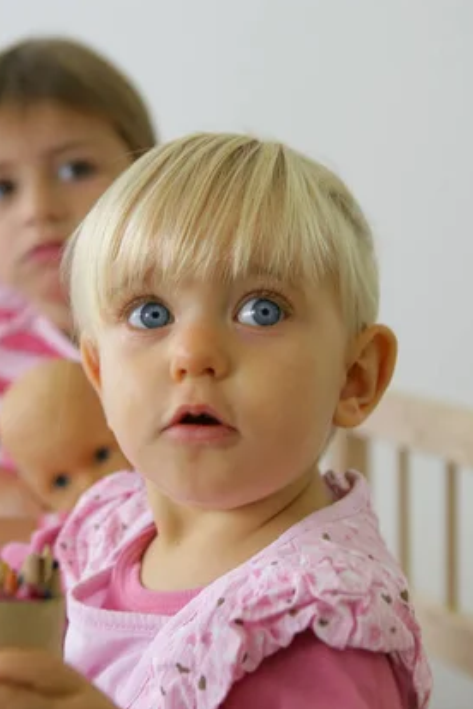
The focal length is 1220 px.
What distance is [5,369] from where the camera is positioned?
1129mm

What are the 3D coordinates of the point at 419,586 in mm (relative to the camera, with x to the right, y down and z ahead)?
(280, 356, 1887)

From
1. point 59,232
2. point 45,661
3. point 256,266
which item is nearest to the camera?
point 45,661

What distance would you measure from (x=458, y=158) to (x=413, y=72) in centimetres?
14

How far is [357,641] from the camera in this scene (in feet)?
1.69

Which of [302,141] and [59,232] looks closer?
[59,232]

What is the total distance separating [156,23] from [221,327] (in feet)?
3.88

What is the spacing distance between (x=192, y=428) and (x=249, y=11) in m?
1.19

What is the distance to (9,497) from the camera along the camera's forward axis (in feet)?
3.33

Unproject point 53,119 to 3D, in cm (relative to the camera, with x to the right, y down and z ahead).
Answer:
(-16, -20, 103)

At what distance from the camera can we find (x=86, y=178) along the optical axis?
1032mm

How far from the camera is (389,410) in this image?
3.95 ft

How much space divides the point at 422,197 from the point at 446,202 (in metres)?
0.04

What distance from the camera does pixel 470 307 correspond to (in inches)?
69.7

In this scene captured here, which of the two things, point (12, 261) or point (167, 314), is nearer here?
point (167, 314)

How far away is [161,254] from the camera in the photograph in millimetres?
580

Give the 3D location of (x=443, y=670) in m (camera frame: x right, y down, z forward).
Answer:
(0.32, 0.49, 1.91)

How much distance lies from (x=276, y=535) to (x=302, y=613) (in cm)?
9

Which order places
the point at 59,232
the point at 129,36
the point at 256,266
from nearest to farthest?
the point at 256,266, the point at 59,232, the point at 129,36

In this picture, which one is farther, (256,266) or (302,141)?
(302,141)

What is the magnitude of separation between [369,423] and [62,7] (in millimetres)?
780

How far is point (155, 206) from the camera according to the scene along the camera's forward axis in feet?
1.94

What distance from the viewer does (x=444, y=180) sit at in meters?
1.72
